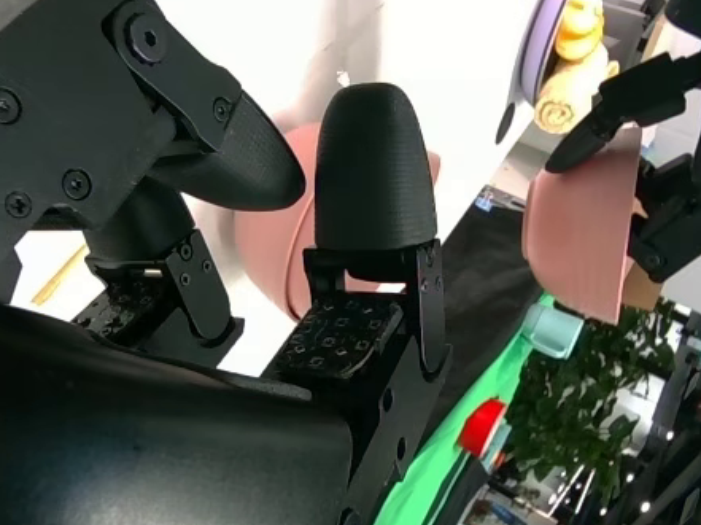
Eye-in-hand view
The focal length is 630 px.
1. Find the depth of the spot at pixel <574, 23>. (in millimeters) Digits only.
700
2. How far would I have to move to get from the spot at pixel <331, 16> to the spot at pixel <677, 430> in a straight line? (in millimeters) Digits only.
5909
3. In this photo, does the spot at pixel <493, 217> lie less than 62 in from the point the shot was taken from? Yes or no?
Yes.
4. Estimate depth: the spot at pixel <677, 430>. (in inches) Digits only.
208.4
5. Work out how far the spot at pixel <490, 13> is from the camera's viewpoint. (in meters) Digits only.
0.603
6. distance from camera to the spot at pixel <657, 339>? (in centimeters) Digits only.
405.0
